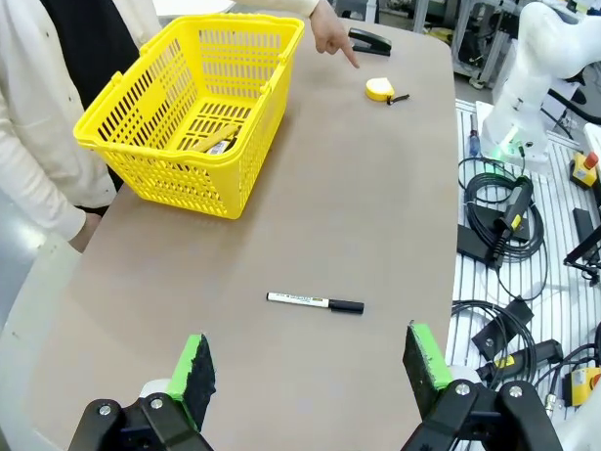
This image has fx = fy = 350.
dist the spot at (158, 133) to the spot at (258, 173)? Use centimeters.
My estimate is 19.9 centimeters.

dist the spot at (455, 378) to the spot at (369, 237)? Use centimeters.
My estimate is 45.1 centimeters.

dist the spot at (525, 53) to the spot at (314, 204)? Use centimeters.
My estimate is 63.7 centimeters.

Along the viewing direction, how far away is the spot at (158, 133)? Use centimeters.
About 59.3 centimeters from the camera.

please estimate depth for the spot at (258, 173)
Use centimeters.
Roughly 61.1 centimeters.

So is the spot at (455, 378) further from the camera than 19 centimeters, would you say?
no

